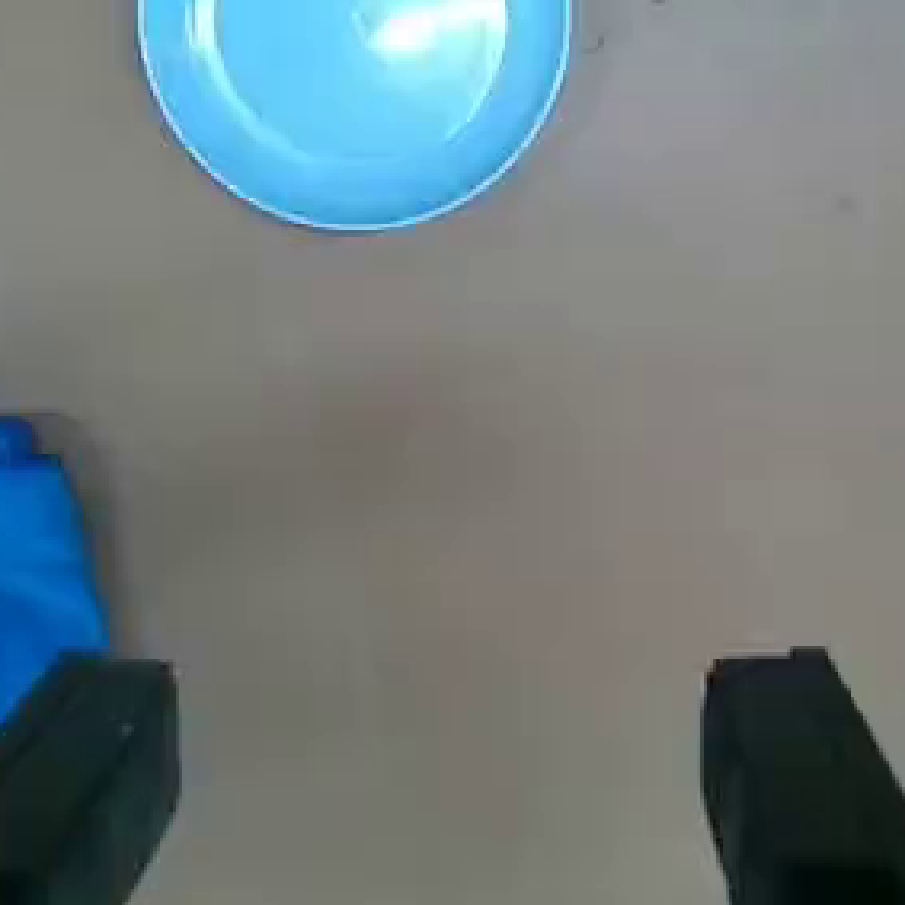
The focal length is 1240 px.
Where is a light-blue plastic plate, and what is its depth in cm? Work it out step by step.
Position in the image: (359, 4)
Endpoints: (139, 11), (570, 11)
Apparent size = 570 - 139 = 431 px
Actual size: about 19.8 cm
Distance from the camera = focal length * actual size / apparent size = 1240 * 19.8 / 431 = 57.0 cm
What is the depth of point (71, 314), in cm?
60.3
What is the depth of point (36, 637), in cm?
58.4
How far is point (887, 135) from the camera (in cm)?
60.6
